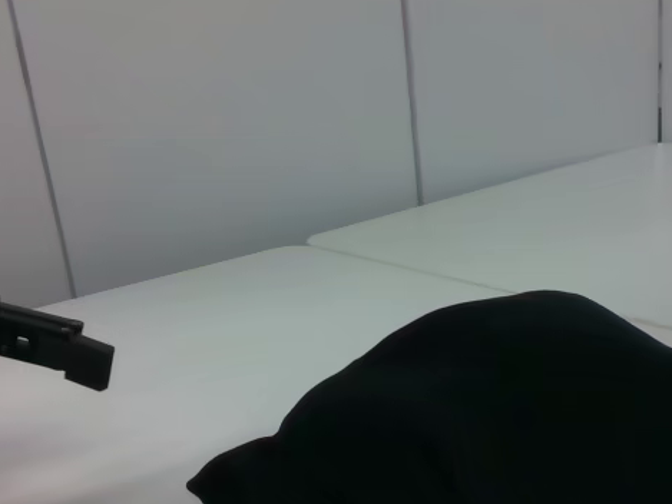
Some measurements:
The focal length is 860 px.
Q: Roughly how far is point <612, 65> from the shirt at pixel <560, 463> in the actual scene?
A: distance from point <612, 65> to the shirt at pixel <560, 463> is roughly 32.9 in
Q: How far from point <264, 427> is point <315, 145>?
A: In the real scene, point <315, 145> and point <264, 427> are separated by 19.9 in, point to point.
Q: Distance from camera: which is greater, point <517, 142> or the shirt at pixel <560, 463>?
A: Of point <517, 142> and the shirt at pixel <560, 463>, the one with the larger depth is point <517, 142>.
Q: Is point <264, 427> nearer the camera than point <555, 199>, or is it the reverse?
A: Of point <264, 427> and point <555, 199>, nearest the camera position is point <264, 427>.
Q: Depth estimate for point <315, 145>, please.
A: Point <315, 145> is at a depth of 36.0 in.
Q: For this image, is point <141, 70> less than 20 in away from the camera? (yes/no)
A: no
